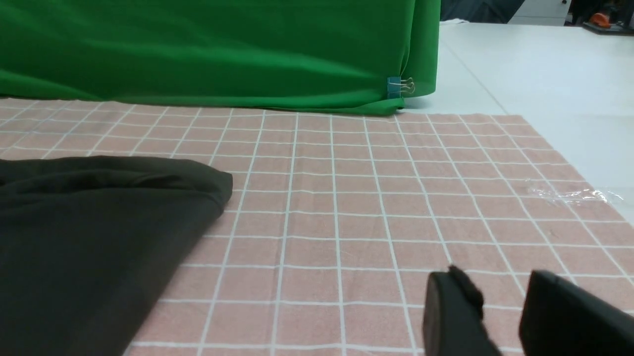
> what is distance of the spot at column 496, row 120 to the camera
~0.634 m.
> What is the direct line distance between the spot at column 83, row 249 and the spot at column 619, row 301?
~0.406 m.
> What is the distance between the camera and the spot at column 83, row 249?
~0.342 m.
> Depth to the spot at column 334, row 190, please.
~0.467 m.
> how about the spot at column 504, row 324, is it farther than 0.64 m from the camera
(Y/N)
N.
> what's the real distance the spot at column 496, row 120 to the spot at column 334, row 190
~0.301 m.
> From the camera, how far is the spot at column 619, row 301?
~0.339 m.
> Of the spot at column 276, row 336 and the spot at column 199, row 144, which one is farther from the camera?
The spot at column 199, row 144.
